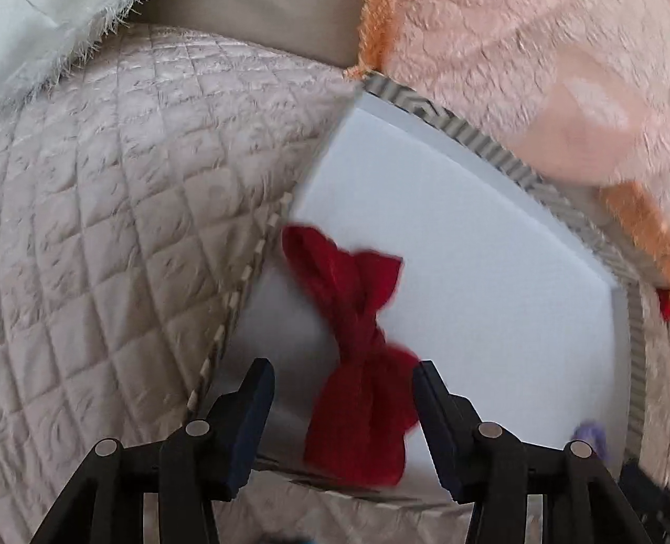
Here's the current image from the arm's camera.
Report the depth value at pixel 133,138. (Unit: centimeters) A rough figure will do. 16 centimeters from the camera.
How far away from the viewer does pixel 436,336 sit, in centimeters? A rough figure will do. 16 centimeters or so.
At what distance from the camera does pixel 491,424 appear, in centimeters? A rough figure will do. 7 centimeters from the camera.
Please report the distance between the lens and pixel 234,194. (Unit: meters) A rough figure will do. 0.17 meters, roughly.
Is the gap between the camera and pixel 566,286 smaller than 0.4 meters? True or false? True
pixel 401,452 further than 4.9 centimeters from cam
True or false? True
